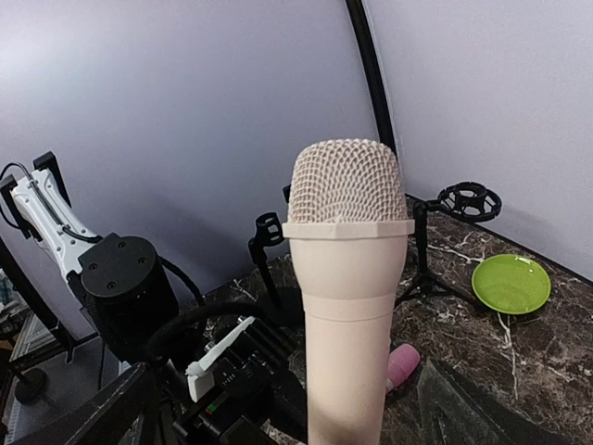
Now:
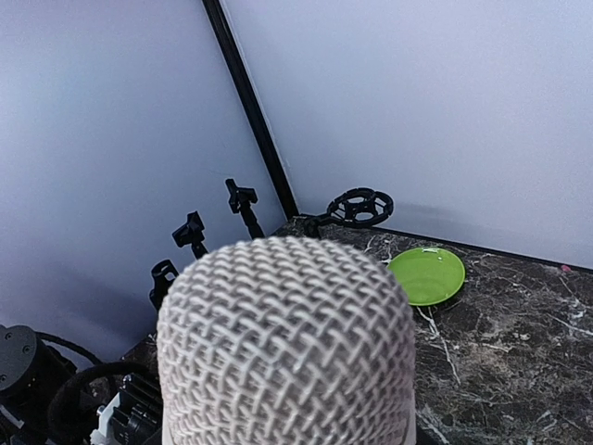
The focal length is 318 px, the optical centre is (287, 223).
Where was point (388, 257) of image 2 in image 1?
[481, 256]
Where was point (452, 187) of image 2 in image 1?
[557, 202]
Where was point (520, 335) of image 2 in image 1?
[584, 369]
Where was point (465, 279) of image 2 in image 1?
[549, 298]
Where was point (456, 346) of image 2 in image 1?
[523, 361]
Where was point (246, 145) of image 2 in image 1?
[363, 115]
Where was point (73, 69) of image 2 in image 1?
[201, 15]
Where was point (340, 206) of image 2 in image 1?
[451, 195]
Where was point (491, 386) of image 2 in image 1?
[544, 410]
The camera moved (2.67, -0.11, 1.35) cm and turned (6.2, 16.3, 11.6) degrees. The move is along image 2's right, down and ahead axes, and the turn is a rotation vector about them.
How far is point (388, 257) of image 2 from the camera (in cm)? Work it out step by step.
Match in image 1: (481, 256)
Lens distortion: too large to triangulate
Depth by eye ≈ 62.3 cm
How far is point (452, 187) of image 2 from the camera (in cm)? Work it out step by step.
Match in image 1: (557, 202)
Lens distortion: too large to triangulate
Depth by eye ≈ 55.2 cm
